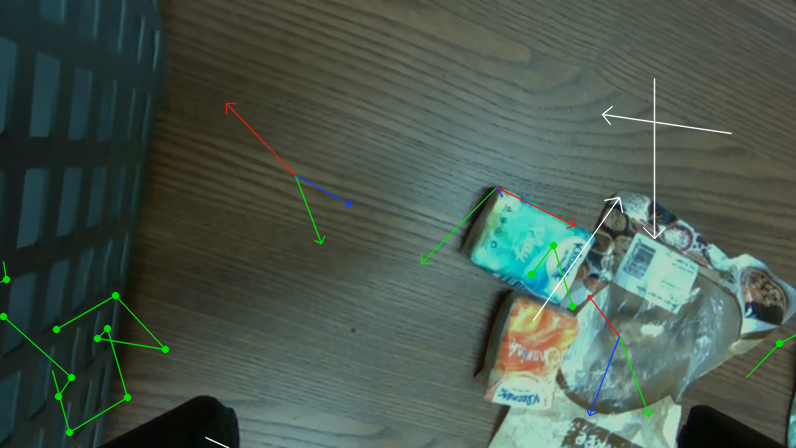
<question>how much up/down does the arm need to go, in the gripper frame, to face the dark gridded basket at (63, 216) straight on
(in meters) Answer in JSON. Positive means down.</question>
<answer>{"down_m": -0.009}</answer>
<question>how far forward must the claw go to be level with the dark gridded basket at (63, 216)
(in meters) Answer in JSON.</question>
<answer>{"estimate_m": 0.096}</answer>
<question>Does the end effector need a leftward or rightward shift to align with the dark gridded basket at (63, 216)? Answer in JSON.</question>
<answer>{"estimate": "left"}</answer>
